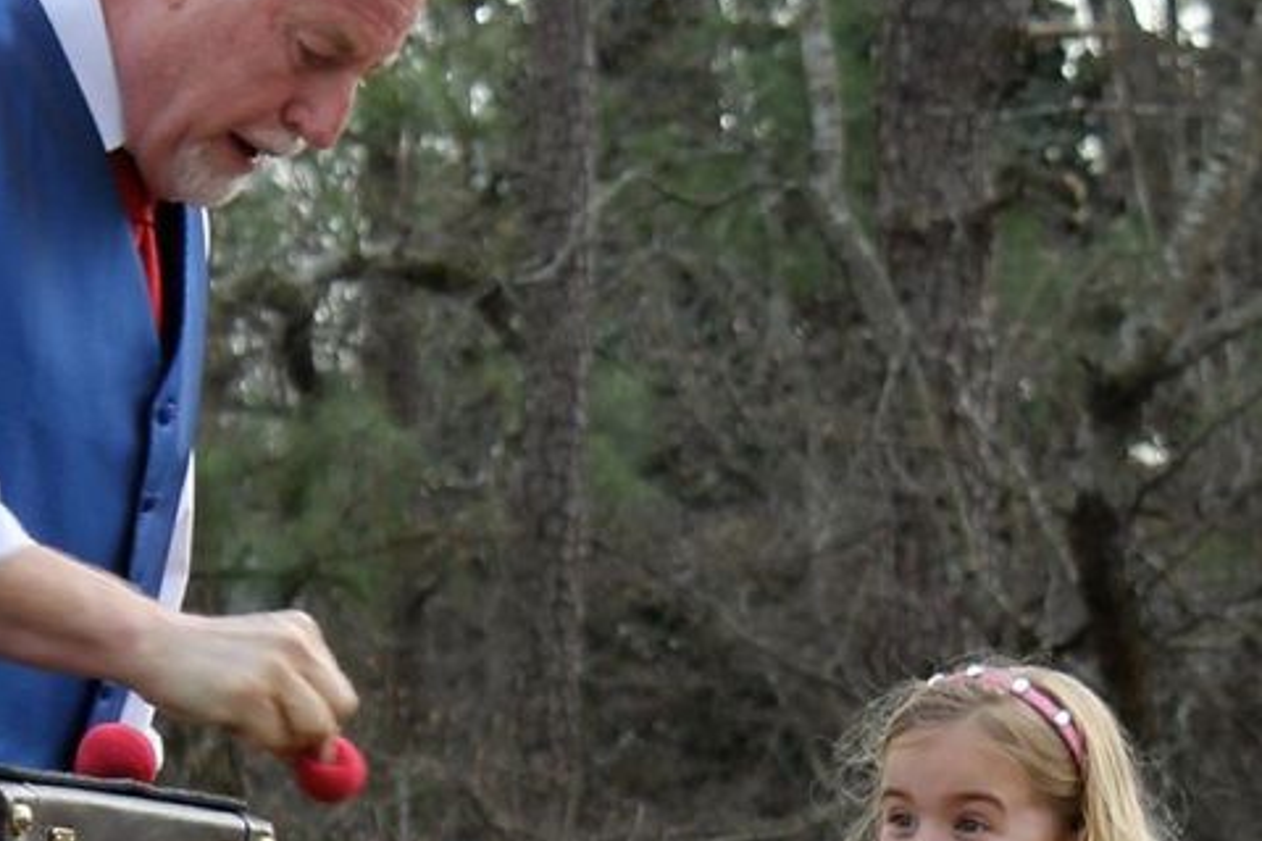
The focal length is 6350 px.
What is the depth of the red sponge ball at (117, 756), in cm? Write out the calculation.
Edges: (75, 756), (161, 756)
Actual span ≈ 5.9 cm
Span in pixels = 161 - 75 = 86 px
Distance from the camera = focal length × actual span / span in pixels = 6350 × 5.9 / 86 = 435.6 cm
